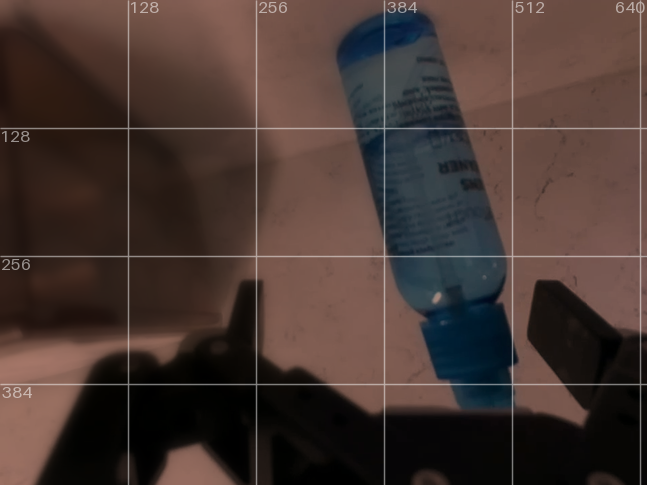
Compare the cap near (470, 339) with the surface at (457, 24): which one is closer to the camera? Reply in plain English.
The cap near (470, 339) is in front.
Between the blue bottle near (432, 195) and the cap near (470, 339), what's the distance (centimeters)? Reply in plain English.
It's about 4.1 centimetres.
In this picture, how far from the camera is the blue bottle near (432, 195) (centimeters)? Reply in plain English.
Maybe 13.8 centimetres.
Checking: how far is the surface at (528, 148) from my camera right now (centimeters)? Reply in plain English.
23.5 centimetres.
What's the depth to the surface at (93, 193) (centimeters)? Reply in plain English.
That's 12.8 centimetres.
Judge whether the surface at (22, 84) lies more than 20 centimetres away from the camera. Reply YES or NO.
NO
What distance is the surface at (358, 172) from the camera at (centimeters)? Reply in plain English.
Depth: 23.9 centimetres.
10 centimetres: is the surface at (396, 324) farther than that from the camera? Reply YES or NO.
YES
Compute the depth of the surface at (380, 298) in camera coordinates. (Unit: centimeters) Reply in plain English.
Depth: 22.7 centimetres.
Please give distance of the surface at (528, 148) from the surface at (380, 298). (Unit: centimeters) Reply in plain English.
Approximately 9.8 centimetres.
